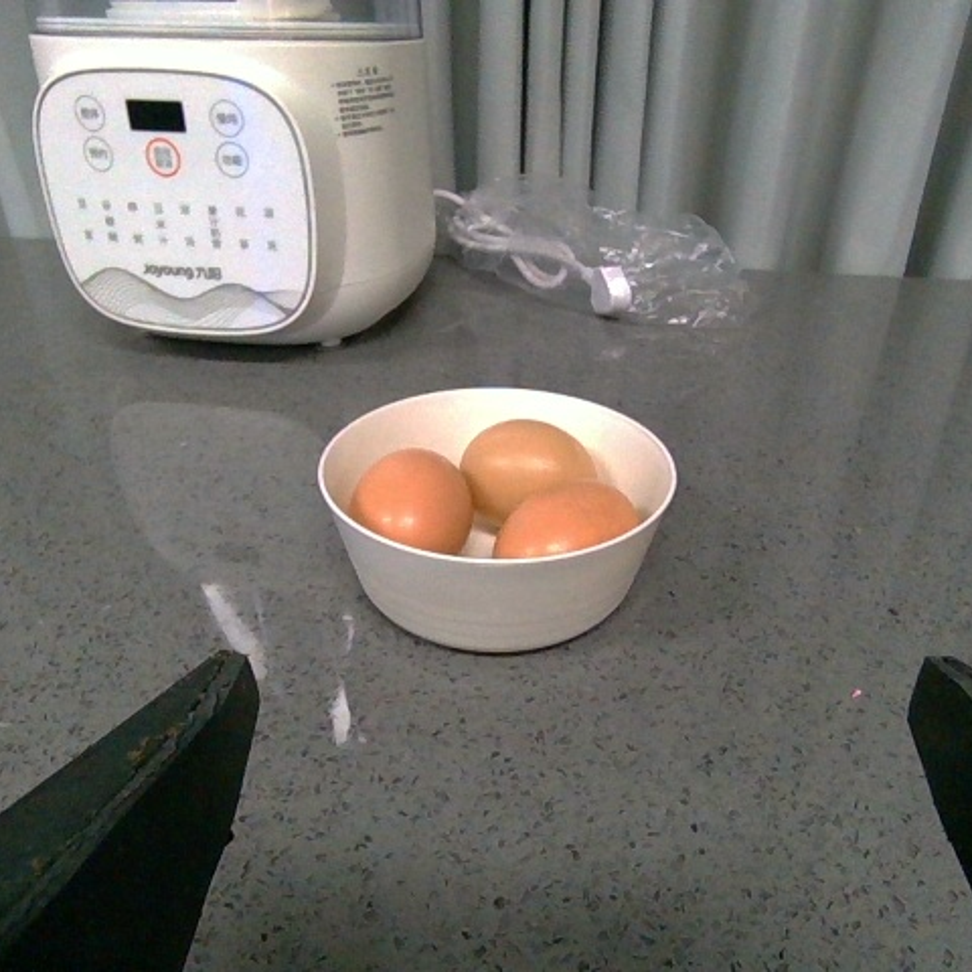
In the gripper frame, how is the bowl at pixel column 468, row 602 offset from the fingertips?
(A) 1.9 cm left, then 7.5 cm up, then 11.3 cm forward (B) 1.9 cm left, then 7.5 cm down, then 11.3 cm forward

(B) 1.9 cm left, then 7.5 cm down, then 11.3 cm forward

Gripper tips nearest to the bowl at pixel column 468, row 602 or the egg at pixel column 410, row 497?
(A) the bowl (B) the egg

(A) the bowl

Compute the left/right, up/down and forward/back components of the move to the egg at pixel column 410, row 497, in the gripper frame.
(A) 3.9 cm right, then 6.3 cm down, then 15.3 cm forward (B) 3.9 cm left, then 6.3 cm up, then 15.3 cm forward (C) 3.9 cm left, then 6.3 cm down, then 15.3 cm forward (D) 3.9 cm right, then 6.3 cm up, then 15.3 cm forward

(C) 3.9 cm left, then 6.3 cm down, then 15.3 cm forward

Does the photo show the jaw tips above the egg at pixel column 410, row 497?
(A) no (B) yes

(A) no

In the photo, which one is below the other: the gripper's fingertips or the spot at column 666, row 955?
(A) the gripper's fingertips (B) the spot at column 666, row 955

(B) the spot at column 666, row 955

